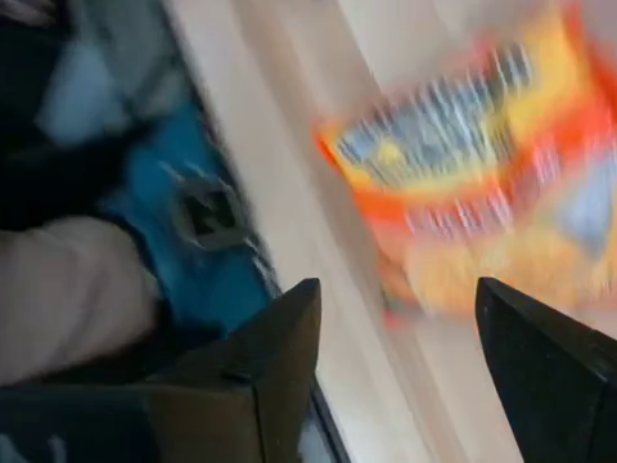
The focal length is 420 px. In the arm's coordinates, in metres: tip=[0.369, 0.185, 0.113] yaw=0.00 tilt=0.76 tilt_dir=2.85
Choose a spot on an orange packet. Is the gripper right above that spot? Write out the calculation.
Orange packet: at (525, 193)
Where the gripper would land: (530, 256)
Offset right in the image ≈ -0.003 m
Offset up in the image ≈ 0.025 m
Image right, in the arm's axes = (cos(yaw), sin(yaw)) = (cos(0.00), sin(0.00)) = (1.000, 0.000)
Image up, in the arm's axes = (-sin(yaw), cos(yaw)) = (0.000, 1.000)
Move = offset right × image right + offset up × image up = -0.003 × (1.000, 0.000) + 0.025 × (0.000, 1.000) = (-0.003, 0.025) m
New position = tip + move = (0.369, 0.185) + (-0.003, 0.025) = (0.366, 0.210) m
Distance to move = √((-0.003)² + 0.025²) = 0.025 m
Lined up (within 0.02 m)? 0.025 ≥ 0.02, so no
